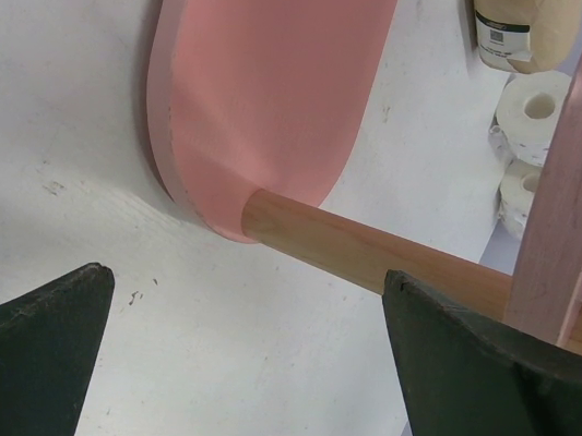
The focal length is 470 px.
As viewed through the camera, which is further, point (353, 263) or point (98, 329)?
point (353, 263)

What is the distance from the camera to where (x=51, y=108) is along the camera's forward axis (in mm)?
194

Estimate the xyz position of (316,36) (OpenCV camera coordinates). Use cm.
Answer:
(1.4, -10.6, 27.9)

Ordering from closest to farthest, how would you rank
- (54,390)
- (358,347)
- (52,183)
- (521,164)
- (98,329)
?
(54,390)
(98,329)
(52,183)
(358,347)
(521,164)

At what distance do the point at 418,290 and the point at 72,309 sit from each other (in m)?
0.088

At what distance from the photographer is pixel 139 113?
0.753ft

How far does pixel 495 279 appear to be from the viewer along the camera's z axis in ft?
0.640

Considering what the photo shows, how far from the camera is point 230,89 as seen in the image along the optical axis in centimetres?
23.6

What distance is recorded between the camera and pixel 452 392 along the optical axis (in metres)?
0.096

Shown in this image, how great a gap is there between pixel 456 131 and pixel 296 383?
1.201 ft

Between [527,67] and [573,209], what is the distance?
0.475 m

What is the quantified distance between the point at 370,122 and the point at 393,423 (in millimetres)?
564

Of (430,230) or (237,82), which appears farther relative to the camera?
(430,230)

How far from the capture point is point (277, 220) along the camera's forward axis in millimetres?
257

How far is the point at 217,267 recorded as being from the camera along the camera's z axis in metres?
0.313

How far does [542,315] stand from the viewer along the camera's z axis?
0.133 metres

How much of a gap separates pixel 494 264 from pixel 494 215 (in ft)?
0.339

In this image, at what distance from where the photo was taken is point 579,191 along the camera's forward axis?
0.115 m

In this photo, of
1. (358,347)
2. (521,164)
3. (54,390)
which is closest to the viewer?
(54,390)

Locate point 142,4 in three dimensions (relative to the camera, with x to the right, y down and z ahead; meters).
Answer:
(-0.069, -0.098, 0.214)

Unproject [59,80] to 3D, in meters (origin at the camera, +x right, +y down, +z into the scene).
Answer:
(-0.098, -0.058, 0.193)

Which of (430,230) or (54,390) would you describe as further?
(430,230)

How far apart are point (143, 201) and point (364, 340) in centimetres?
39.2
